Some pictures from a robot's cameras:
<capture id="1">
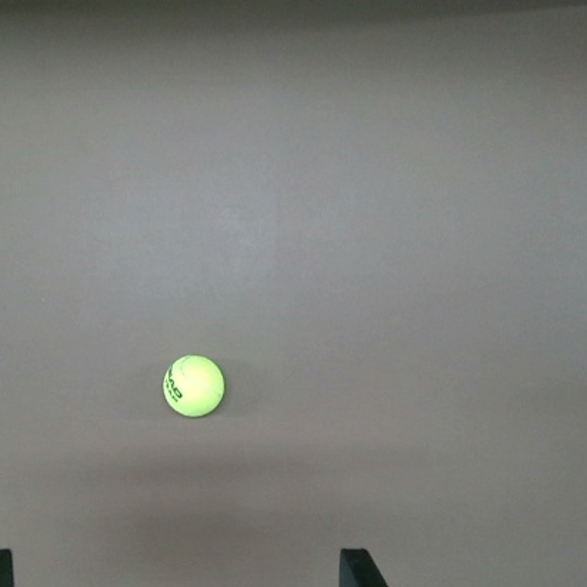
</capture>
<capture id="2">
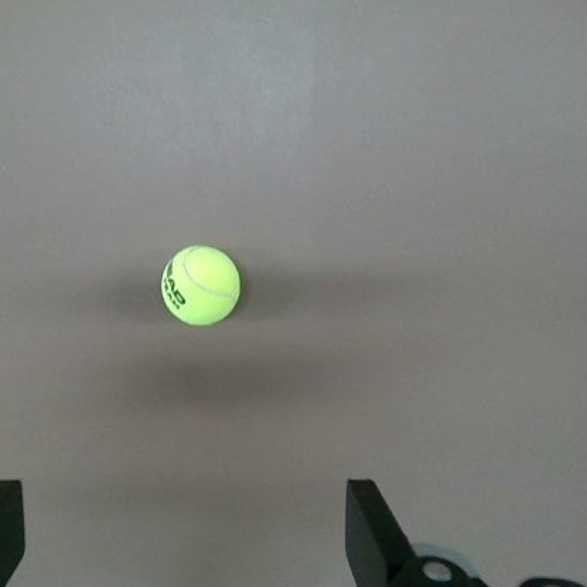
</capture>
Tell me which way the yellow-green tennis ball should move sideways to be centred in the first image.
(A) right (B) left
A
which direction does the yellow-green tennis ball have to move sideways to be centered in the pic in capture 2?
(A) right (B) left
A
